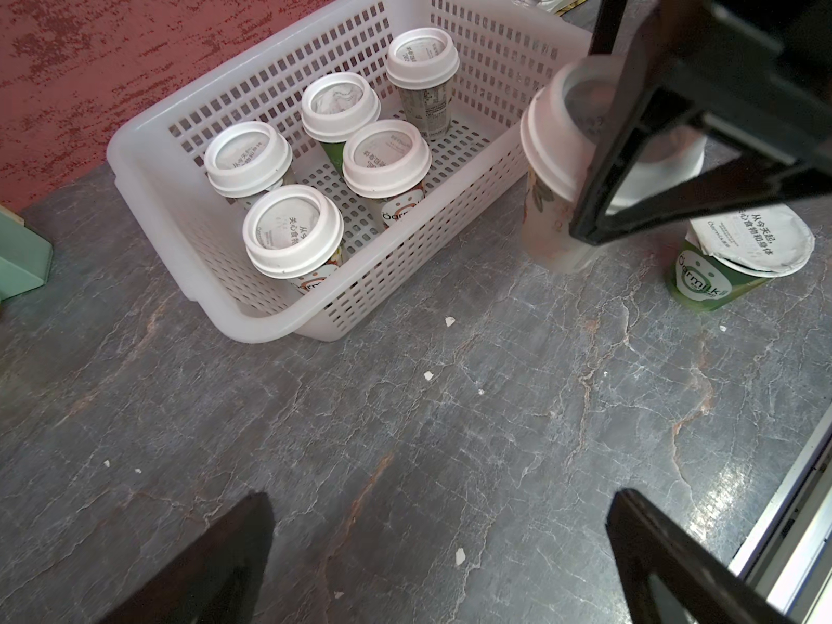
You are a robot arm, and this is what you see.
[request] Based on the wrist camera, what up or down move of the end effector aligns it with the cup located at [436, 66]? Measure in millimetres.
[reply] up 130mm
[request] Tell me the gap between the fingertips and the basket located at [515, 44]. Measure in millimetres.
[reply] 374mm
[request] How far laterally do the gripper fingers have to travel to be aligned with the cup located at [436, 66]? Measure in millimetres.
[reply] left 5mm
